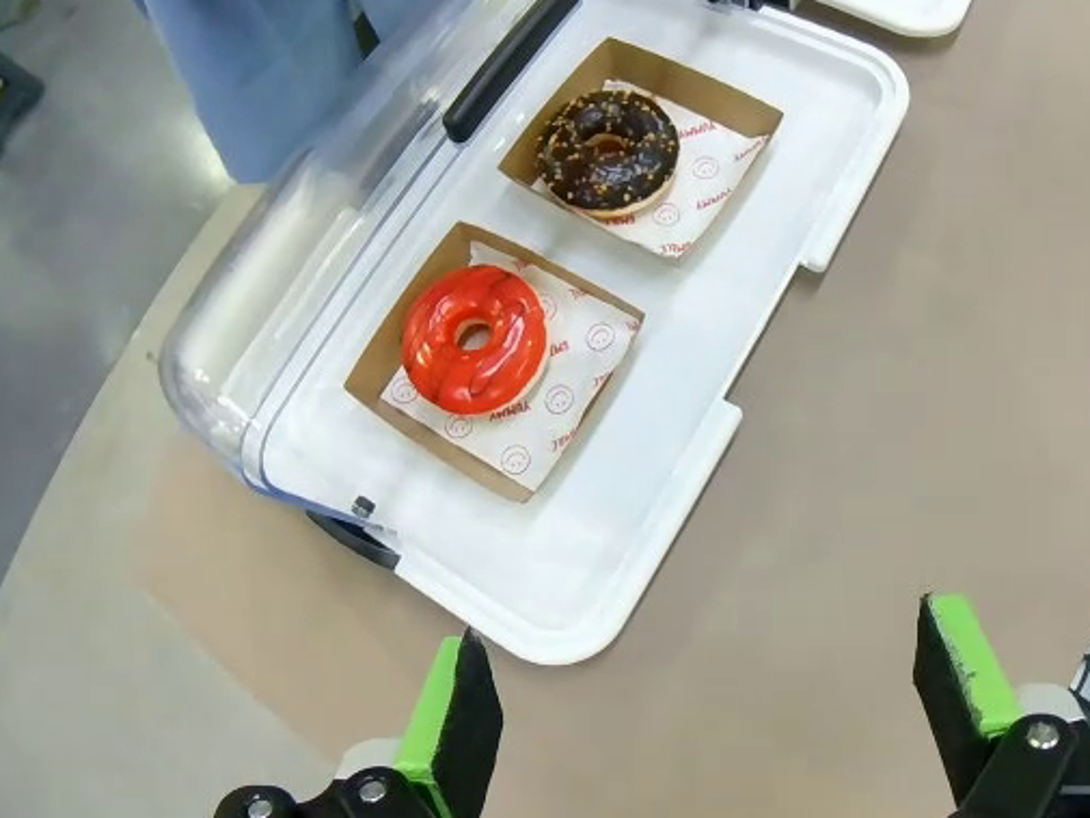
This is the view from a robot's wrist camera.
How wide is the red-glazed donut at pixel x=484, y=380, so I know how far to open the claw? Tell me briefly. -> Best guess: 8.7 centimeters.
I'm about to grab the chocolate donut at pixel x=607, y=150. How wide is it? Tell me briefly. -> Around 9.0 centimeters across.
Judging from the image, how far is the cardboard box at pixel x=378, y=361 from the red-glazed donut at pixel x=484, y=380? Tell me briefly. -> Looks like 7.5 centimeters.
